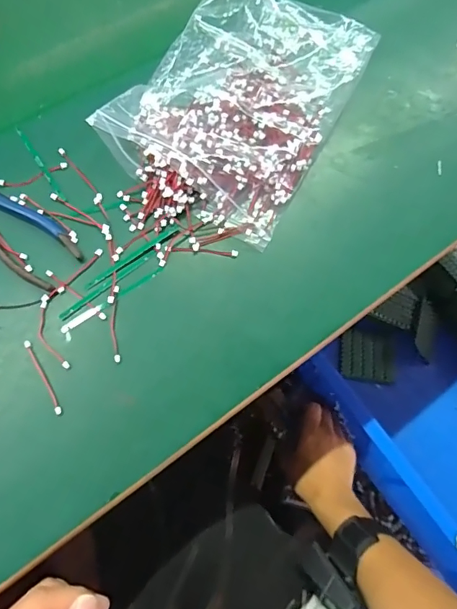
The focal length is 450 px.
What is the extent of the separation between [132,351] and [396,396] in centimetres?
51.5

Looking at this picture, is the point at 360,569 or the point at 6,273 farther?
the point at 360,569

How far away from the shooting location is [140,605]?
424 millimetres

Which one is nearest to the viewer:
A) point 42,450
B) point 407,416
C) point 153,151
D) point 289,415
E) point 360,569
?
point 42,450

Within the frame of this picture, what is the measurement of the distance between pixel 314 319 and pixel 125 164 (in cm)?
19.8

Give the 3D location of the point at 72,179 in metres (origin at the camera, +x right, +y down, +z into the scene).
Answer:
(-0.129, -0.103, 0.368)

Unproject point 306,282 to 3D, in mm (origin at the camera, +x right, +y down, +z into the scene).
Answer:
(63, -18, 367)

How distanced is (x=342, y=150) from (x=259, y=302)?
16.6 cm

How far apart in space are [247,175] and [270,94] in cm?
8.4

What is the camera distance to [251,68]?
0.409 meters

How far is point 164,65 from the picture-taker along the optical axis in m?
0.396

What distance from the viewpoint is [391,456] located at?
0.573m

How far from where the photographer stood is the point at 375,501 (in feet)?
2.594

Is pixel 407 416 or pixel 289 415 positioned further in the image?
pixel 407 416

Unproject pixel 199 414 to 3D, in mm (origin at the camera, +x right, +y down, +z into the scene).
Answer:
(-21, 79, 330)

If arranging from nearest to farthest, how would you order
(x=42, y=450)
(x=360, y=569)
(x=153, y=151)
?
(x=42, y=450)
(x=153, y=151)
(x=360, y=569)

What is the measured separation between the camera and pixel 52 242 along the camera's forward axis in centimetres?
34.7

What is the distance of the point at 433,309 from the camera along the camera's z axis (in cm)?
73.0

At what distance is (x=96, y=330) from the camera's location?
1.102ft

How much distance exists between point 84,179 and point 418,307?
1.829 feet

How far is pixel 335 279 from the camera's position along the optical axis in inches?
14.56

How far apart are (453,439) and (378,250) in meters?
0.473

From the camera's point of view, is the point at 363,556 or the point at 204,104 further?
the point at 363,556
